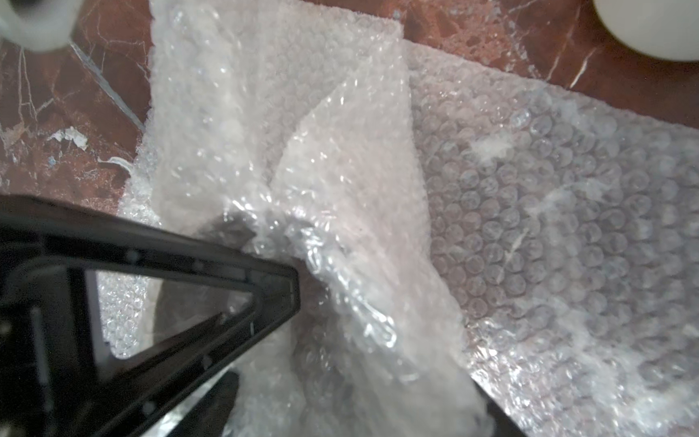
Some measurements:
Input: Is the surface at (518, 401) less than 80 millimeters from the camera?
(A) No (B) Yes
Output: A
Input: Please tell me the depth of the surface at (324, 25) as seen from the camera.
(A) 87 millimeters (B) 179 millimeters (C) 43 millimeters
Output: B
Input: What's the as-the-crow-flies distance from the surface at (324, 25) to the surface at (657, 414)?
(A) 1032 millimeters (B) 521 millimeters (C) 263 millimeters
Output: C
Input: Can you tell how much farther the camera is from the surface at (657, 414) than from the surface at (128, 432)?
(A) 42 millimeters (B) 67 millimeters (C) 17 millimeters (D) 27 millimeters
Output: B
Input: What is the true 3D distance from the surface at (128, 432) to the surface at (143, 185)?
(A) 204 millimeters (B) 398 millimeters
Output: A
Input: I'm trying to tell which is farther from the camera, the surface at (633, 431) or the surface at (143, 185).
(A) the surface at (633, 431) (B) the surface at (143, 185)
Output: B
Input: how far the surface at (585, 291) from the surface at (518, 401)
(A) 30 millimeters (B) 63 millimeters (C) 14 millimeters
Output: B
